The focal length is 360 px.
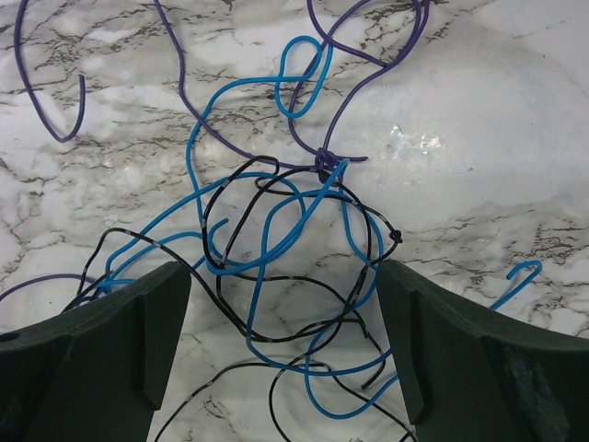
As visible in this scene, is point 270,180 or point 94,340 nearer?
point 94,340

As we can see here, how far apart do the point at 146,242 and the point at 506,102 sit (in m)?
0.171

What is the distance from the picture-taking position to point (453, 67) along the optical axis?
0.153m

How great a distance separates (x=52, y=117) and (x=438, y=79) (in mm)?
173

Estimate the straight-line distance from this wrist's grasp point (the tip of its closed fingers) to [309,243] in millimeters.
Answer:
21

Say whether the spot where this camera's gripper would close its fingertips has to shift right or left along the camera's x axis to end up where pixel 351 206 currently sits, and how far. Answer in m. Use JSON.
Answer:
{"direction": "right", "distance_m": 0.030}

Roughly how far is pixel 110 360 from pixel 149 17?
144 millimetres

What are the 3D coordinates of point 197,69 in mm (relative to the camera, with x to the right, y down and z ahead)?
(-44, -68, 158)

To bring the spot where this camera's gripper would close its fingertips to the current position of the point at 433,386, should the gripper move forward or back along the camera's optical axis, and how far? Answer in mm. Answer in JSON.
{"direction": "back", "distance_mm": 55}

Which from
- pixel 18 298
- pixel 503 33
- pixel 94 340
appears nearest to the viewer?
pixel 94 340

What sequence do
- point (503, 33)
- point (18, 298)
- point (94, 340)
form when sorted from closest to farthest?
point (94, 340)
point (503, 33)
point (18, 298)

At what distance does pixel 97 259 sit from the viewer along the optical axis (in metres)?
0.169

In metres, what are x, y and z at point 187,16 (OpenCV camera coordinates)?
(-0.048, -0.090, 0.156)

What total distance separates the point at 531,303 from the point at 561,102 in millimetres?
88

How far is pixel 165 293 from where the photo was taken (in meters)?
0.123

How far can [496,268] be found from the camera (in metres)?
0.160

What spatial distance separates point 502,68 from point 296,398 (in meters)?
0.174

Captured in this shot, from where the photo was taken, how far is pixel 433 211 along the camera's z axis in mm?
159

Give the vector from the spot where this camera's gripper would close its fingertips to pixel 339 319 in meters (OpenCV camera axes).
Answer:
(0.025, 0.025, 0.017)

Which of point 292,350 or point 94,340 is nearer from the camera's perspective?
point 94,340

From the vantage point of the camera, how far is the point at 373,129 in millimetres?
157

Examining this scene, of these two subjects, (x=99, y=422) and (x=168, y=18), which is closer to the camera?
(x=99, y=422)

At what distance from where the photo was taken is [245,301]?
168mm

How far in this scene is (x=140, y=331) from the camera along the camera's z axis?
105 mm

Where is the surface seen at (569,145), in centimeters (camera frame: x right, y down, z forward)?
(11.7, -3.4, 15.4)

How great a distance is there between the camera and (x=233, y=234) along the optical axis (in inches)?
6.48
